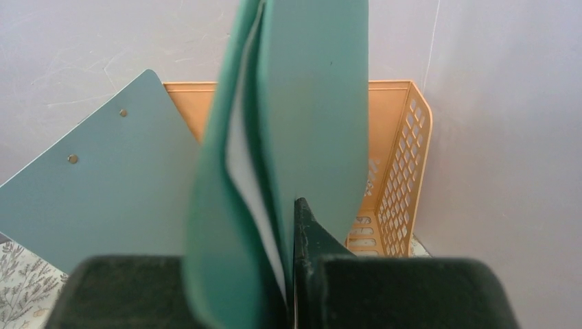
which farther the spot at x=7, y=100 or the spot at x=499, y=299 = the spot at x=7, y=100
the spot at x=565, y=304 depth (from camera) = 31.1 centimeters
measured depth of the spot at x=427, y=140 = 33.9 centimeters
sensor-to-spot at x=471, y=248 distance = 41.3 centimeters
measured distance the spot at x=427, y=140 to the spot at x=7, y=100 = 59.0 centimeters
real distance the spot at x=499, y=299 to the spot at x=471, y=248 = 45.5 centimeters
